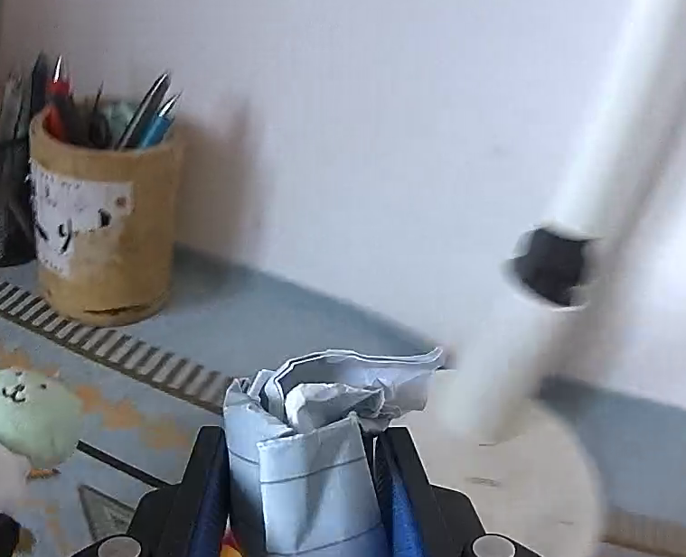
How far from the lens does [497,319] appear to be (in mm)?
272

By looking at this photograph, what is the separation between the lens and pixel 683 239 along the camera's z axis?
301mm

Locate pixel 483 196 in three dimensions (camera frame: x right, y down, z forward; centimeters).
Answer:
(8.5, -4.9, 32.6)

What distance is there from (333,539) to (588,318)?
0.301 meters

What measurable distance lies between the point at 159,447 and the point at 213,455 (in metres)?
0.196

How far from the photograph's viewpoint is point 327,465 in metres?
0.097

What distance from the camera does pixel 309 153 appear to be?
34.2 cm

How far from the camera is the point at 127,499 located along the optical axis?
0.244 meters

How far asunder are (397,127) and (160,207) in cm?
14.8

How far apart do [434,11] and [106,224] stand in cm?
22.0

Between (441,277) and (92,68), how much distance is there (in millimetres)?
282

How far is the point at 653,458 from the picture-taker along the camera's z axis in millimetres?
346

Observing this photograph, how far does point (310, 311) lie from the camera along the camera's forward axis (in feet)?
1.263

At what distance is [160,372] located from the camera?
31.9cm

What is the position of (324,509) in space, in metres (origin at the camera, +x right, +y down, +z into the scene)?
(-0.003, 0.042, 0.096)

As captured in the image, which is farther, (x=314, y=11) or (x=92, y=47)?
(x=92, y=47)

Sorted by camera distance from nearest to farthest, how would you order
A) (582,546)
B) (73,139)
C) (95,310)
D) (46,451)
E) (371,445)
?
(371,445), (46,451), (582,546), (73,139), (95,310)

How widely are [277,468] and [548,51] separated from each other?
0.270 metres

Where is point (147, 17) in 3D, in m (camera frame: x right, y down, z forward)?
(-0.124, -0.173, 0.320)

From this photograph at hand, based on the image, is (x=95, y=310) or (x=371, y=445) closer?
(x=371, y=445)

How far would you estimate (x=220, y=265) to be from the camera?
0.399 m

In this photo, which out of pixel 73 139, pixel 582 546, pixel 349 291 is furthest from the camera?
pixel 349 291
